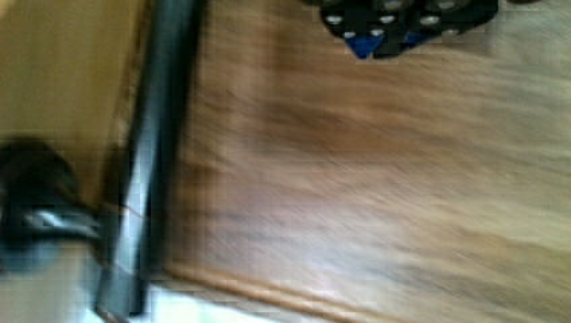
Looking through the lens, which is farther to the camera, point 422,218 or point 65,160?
point 422,218

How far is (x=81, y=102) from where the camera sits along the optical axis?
0.190m

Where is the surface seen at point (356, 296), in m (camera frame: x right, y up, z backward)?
(0.032, -0.069, -0.206)

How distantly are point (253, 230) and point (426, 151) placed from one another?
97mm

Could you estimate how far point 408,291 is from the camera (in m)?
0.204

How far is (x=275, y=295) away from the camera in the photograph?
209 millimetres

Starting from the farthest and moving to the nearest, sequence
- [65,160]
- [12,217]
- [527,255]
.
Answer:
1. [527,255]
2. [65,160]
3. [12,217]

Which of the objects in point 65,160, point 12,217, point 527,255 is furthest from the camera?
point 527,255

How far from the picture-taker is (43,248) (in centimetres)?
15.0

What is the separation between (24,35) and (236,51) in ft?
0.332

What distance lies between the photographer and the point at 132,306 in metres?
0.144

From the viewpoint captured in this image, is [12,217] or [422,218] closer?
[12,217]

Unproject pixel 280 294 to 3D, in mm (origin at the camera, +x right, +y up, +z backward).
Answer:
(-6, -69, -209)

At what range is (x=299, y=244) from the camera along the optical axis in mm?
211

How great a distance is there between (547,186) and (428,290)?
77 millimetres

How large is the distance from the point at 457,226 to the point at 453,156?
0.035 meters

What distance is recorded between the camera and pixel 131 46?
8.83 inches

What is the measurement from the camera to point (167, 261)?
216 mm

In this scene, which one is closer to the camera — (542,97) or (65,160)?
(65,160)

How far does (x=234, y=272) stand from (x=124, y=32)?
13.6 centimetres

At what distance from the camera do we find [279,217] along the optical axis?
214 mm

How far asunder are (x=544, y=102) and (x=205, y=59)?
17.6 centimetres

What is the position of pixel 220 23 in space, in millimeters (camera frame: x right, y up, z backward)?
(-39, 73, -228)
